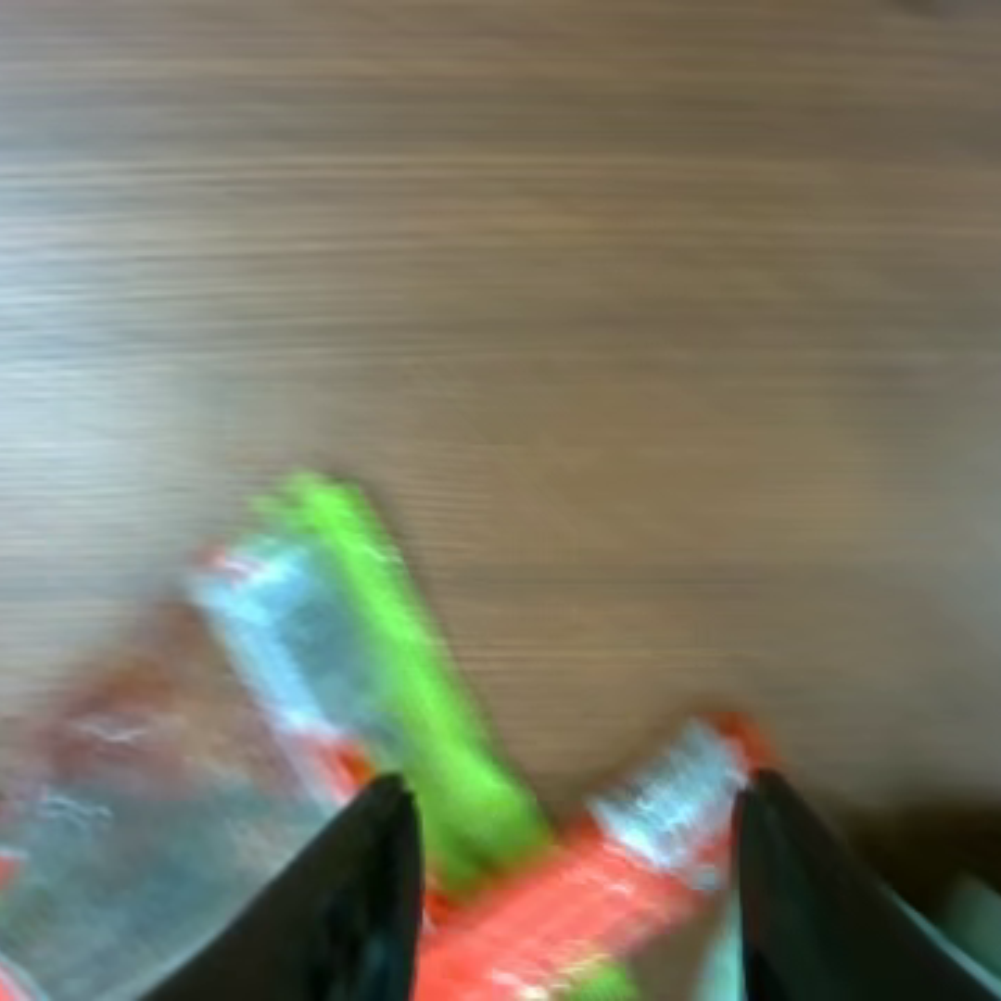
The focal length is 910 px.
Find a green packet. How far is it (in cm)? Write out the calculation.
Position in the image: (307, 596)
Opposite edges: (256, 509), (482, 885)
Apparent span = sqrt((482 - 256)^2 + (885 - 509)^2) = 439 px
Physical span: about 10.3 cm
Distance = focal length * physical span / apparent span = 910 * 10.3 / 439 = 21.4 cm
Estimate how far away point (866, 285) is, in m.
0.21
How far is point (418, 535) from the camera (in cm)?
20.6
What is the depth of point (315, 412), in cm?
20.1
